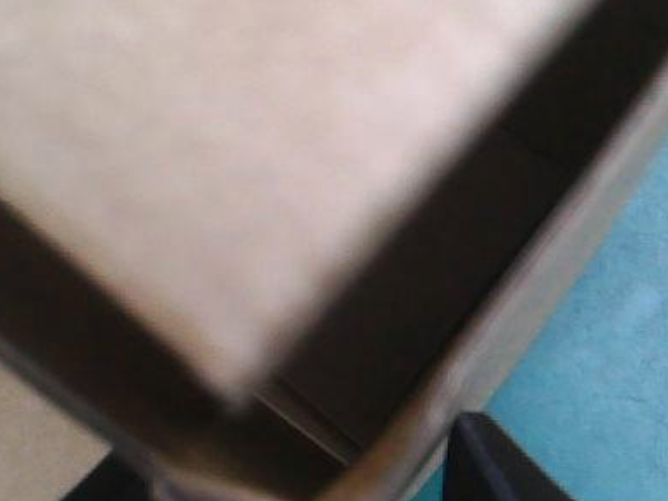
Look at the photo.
1. Would point (83, 432) be more than 0.2 meters from the camera in this shot? True or false?
true
2. If I'm looking through this camera, how far away is point (637, 383)?
~0.226 meters
3. Estimate the camera's range to point (651, 200).
~0.233 meters
